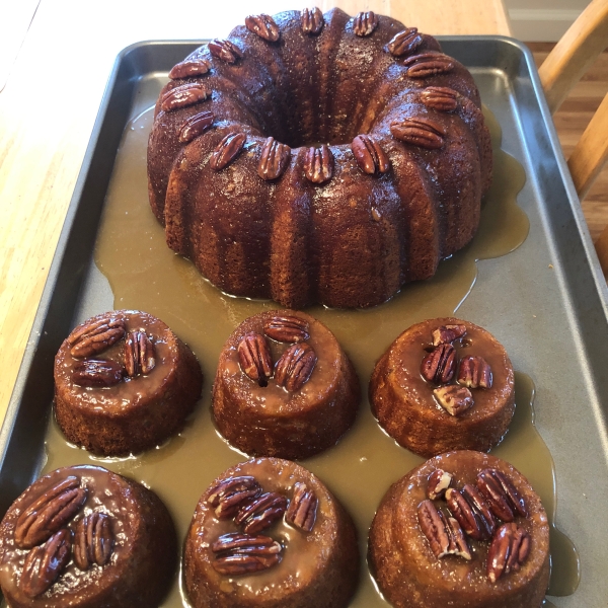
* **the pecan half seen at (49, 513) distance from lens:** 42.0cm.
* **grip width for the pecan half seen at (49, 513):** 1.8cm.
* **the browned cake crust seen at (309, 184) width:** 20.6cm.
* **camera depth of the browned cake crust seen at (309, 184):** 50.7cm.
